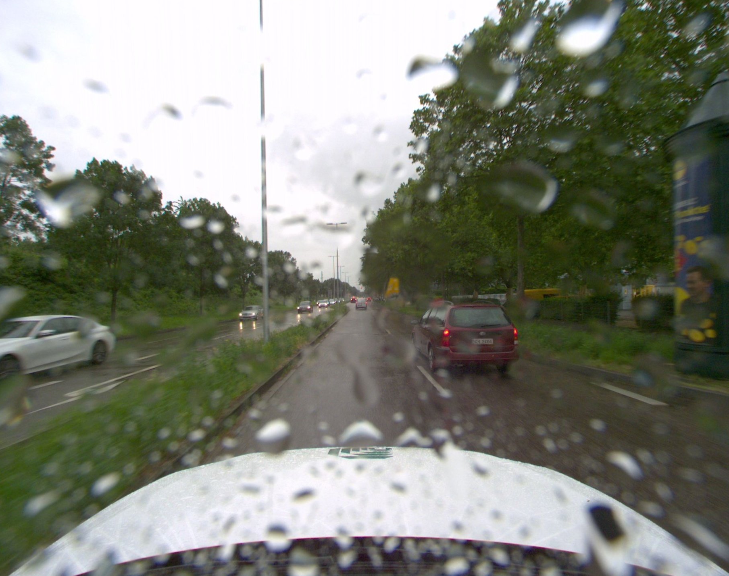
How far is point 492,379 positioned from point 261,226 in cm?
720

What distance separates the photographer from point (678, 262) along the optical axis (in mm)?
7440

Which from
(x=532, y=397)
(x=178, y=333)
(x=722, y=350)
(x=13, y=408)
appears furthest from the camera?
(x=178, y=333)

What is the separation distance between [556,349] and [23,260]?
1446 inches

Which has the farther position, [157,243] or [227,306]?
[227,306]

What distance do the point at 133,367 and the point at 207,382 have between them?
17.5 feet

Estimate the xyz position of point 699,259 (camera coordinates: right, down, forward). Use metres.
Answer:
(5.86, -0.48, 7.04)

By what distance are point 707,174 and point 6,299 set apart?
3411 centimetres

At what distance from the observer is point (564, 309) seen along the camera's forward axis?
2749 centimetres

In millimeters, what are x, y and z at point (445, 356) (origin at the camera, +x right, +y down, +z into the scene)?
(1490, 1270, 7321)

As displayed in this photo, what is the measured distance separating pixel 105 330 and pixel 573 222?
1898cm

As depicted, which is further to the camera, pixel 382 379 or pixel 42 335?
pixel 42 335

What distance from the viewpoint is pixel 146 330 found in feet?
75.7

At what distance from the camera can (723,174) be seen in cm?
678

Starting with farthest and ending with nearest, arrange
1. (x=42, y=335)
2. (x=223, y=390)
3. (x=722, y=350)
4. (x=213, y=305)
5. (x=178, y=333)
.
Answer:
1. (x=213, y=305)
2. (x=178, y=333)
3. (x=42, y=335)
4. (x=722, y=350)
5. (x=223, y=390)

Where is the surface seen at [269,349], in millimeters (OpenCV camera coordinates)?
(-2158, 1361, 8679)

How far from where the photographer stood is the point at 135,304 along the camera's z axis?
122 feet

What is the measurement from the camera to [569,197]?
1324 centimetres

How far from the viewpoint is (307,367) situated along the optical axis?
8.78m

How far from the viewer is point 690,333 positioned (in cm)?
719

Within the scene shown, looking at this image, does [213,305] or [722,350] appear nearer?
[722,350]

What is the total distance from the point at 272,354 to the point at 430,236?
22.5 meters

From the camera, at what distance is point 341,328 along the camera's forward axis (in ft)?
66.2
